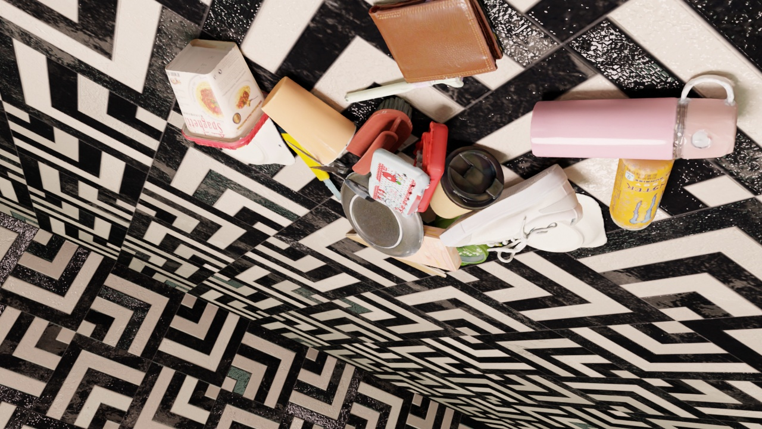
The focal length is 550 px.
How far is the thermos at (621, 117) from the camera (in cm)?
59.0
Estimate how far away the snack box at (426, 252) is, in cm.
98.0
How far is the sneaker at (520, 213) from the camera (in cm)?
81.6
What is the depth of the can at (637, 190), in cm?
68.0
